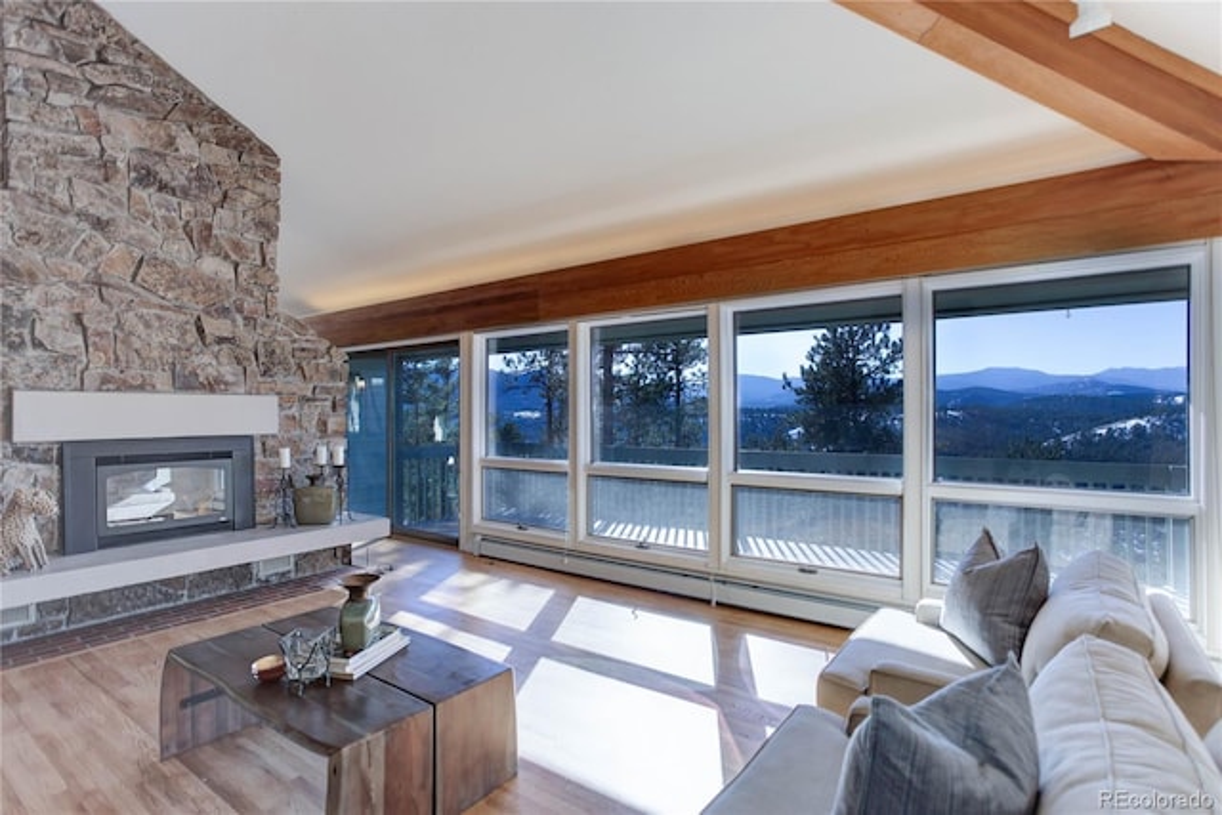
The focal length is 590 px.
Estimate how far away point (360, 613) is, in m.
2.109
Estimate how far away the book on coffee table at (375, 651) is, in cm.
211.3
